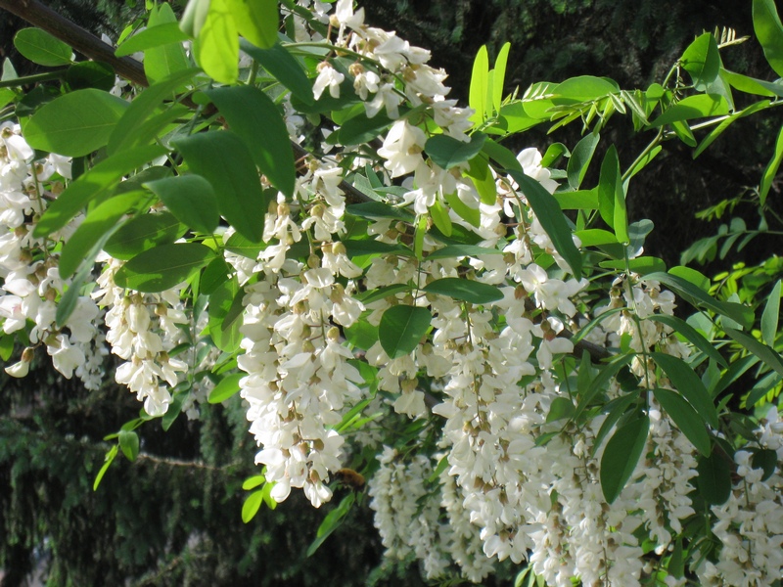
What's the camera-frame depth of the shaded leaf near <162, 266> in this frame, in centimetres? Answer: 41.9 centimetres.
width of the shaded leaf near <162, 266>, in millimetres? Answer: 16 millimetres.
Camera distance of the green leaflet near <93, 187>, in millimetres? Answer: 337 millimetres.
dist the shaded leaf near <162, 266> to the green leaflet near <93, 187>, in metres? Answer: 0.084 metres.
